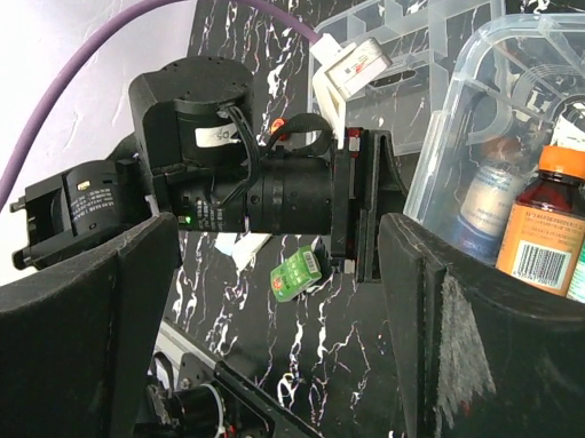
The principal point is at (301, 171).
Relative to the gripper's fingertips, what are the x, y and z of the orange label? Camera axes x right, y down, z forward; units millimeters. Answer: [151, 24, 114]
